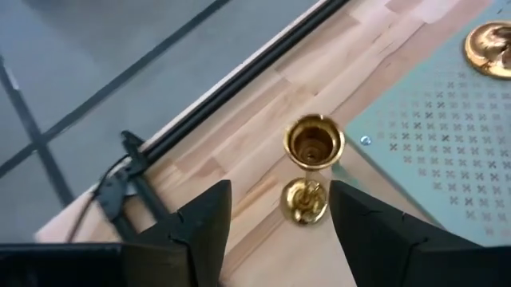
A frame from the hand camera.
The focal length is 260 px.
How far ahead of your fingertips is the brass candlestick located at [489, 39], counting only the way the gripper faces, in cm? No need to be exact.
17 centimetres.
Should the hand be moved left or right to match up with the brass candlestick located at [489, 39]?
Right.
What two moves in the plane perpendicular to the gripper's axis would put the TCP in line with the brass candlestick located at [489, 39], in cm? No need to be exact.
21 centimetres to the right / 7 centimetres up.
